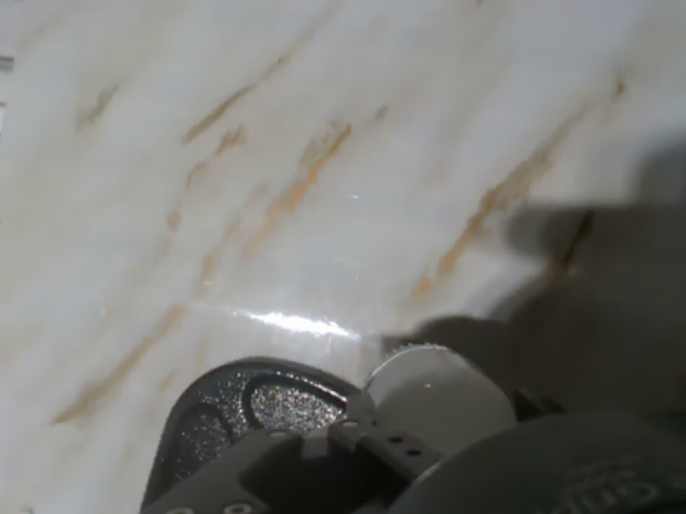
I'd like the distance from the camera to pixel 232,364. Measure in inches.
13.4 inches

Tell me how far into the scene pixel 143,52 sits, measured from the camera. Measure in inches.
14.3 inches

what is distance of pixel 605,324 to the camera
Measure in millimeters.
337 millimeters

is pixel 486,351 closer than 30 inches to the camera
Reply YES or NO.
YES

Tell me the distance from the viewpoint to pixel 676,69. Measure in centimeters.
34.0 centimeters

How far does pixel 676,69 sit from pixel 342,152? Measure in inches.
7.0 inches

